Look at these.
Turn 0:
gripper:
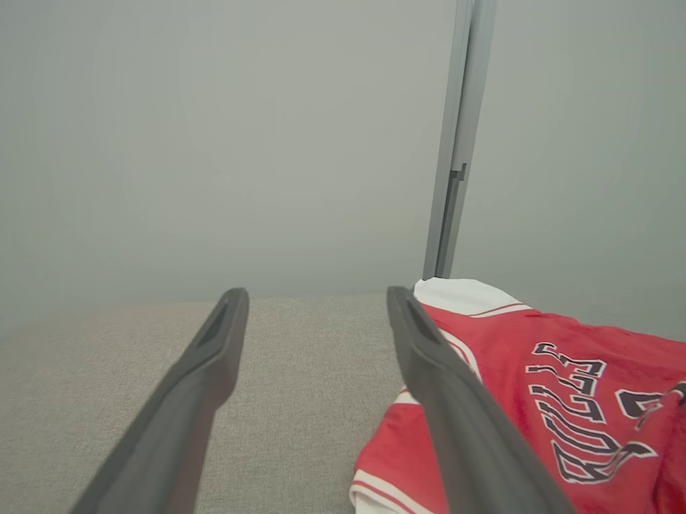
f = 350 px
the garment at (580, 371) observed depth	0.321 m
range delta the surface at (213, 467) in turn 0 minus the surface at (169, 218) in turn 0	-0.417 m
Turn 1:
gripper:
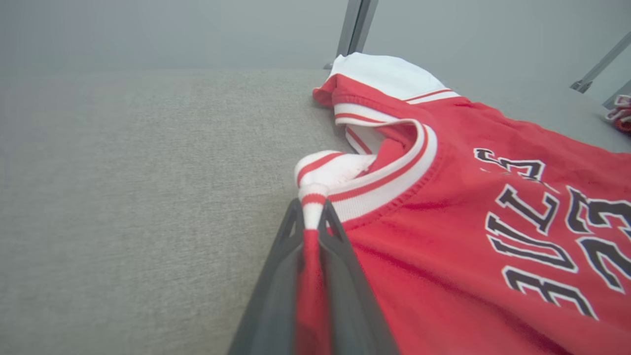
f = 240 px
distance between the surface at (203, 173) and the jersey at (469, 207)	0.159 m
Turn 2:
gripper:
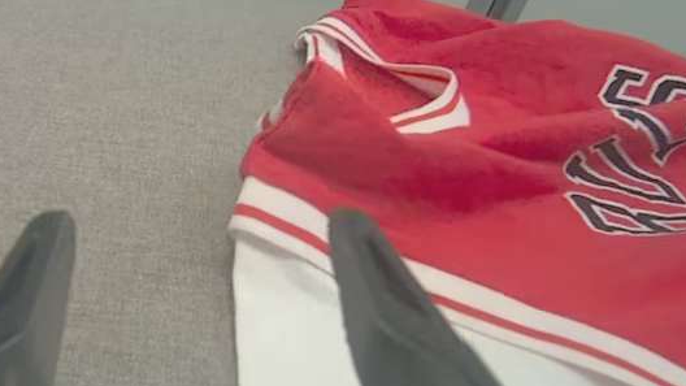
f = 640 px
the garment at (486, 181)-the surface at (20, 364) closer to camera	the surface at (20, 364)
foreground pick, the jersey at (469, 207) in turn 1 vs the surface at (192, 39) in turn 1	the jersey at (469, 207) in turn 1
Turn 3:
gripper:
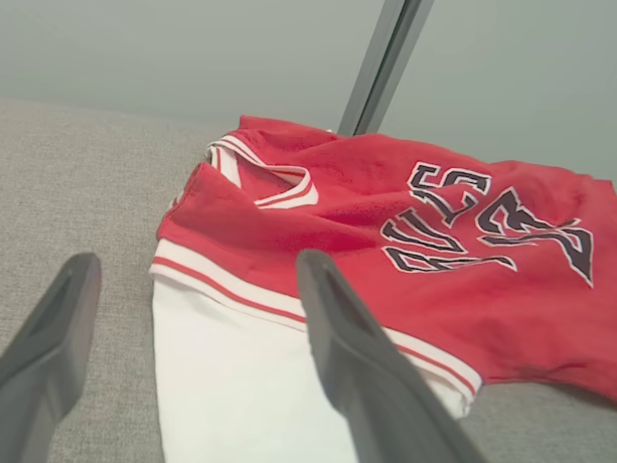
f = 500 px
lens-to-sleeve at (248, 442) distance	0.188 m
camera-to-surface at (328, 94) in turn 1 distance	0.205 m
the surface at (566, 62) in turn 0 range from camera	0.660 m
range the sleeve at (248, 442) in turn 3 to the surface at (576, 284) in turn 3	0.237 m
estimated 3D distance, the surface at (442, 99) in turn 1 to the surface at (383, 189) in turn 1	0.163 m
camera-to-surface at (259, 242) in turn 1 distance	0.127 m
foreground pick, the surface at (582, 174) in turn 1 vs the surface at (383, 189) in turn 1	the surface at (383, 189) in turn 1
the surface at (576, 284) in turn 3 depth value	0.335 m
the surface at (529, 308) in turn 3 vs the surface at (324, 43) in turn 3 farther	the surface at (324, 43) in turn 3
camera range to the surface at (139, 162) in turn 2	0.222 m
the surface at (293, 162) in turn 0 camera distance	0.648 m
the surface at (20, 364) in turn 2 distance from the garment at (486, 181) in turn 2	0.186 m
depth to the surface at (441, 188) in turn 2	0.225 m
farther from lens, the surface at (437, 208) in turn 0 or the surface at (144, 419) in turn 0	the surface at (437, 208) in turn 0
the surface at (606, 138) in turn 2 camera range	0.280 m
